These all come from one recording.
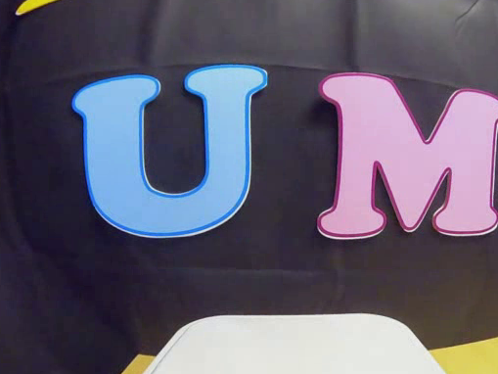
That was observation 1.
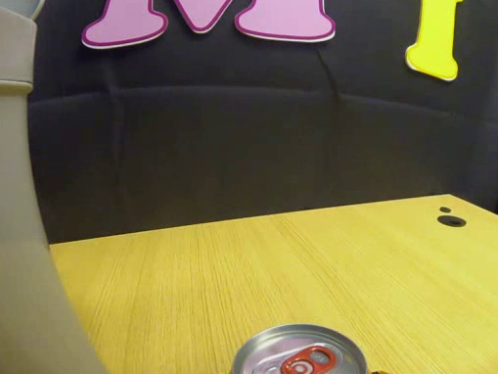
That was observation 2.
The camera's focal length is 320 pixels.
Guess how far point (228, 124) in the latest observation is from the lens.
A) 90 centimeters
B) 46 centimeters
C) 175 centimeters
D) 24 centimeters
B) 46 centimeters
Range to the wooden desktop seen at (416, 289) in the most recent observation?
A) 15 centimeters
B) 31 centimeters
B) 31 centimeters
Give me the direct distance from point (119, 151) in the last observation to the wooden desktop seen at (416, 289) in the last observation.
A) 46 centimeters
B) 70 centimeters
A) 46 centimeters
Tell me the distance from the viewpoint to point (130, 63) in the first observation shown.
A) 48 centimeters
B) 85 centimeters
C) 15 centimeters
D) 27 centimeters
A) 48 centimeters
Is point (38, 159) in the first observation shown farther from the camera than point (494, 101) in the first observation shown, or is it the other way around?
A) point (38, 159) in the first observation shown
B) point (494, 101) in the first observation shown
A) point (38, 159) in the first observation shown
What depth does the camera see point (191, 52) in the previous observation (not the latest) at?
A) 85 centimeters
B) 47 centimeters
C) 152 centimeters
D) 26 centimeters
B) 47 centimeters
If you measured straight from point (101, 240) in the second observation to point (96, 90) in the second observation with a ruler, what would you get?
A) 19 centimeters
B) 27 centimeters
B) 27 centimeters
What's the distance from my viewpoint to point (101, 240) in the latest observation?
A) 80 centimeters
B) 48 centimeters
B) 48 centimeters
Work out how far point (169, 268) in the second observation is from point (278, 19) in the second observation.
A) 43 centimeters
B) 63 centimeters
A) 43 centimeters
